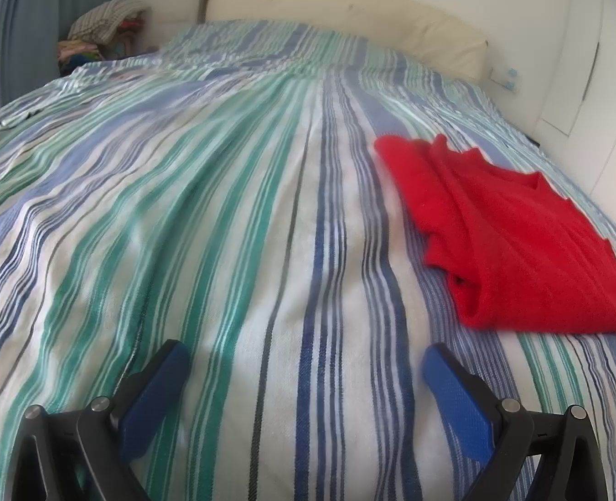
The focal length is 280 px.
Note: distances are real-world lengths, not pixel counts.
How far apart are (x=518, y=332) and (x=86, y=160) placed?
1.088ft

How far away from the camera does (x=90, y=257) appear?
0.10 metres

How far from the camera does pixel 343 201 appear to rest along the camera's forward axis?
0.17 m

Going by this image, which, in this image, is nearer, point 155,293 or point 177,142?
point 155,293

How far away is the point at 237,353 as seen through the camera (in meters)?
0.09

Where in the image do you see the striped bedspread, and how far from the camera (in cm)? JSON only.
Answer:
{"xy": [217, 236], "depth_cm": 13.1}

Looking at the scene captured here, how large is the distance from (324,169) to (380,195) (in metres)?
0.04

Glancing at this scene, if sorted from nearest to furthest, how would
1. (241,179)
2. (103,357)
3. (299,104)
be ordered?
(103,357)
(241,179)
(299,104)

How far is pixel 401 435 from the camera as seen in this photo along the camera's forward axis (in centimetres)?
7.8

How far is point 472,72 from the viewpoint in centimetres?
115.3

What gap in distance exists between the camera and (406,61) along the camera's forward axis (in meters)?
1.08

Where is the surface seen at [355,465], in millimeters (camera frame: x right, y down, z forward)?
(16, 67, 69)

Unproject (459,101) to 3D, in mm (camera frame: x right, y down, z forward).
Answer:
(645, -640, 942)

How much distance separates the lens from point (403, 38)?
1116mm

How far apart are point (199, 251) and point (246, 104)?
25.7cm

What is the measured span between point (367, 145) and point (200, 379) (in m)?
0.24

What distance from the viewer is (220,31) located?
1040mm

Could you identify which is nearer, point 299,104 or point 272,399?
point 272,399
